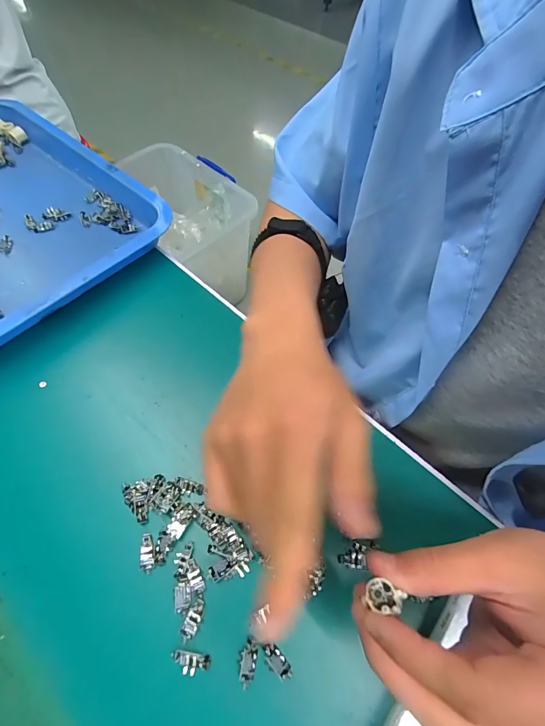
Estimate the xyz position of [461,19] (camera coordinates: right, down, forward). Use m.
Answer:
(0.097, -0.176, 0.179)

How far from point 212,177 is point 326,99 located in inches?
41.64

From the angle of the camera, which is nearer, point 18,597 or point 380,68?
point 380,68

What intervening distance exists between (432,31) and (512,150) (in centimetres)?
7.8

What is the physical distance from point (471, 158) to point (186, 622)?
34.4cm

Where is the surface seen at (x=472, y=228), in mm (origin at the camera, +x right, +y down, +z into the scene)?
(118, -80, 206)

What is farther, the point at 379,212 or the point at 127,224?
the point at 127,224

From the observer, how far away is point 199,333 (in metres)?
0.437

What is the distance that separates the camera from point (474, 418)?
263mm

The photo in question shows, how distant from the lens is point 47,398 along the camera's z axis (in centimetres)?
34.8

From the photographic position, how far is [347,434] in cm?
18.3

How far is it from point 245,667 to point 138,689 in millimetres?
72

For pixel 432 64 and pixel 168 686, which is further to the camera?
pixel 168 686

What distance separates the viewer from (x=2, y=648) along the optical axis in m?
0.245

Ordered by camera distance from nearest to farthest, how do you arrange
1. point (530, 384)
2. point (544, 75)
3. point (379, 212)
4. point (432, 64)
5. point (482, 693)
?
point (482, 693), point (544, 75), point (432, 64), point (530, 384), point (379, 212)

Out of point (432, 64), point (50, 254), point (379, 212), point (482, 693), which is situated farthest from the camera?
point (50, 254)

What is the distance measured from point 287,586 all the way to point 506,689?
0.282 ft

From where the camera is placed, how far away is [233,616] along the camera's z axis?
256mm

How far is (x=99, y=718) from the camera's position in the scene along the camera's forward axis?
0.227 meters

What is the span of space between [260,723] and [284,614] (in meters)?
0.160

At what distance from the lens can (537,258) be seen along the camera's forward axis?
192 mm

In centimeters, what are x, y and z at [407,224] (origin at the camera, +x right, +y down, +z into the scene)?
(9.4, -9.7, 24.4)

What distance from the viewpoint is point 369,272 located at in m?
0.281
